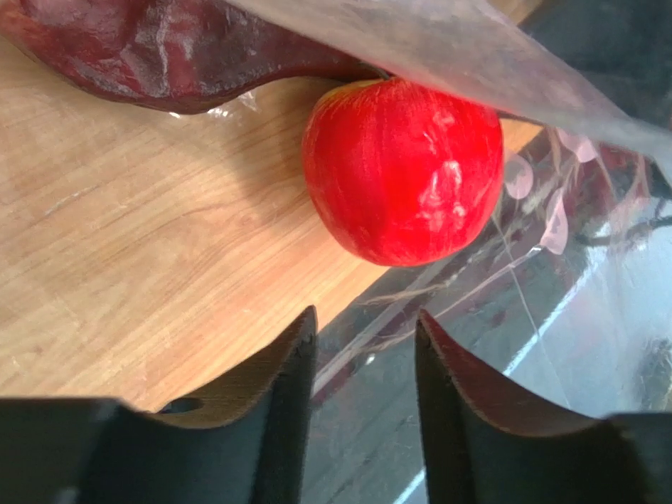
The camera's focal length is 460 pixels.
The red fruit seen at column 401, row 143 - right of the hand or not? Yes
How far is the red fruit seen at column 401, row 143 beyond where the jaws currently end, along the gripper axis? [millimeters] The red fruit seen at column 401, row 143 is 52 mm ahead.
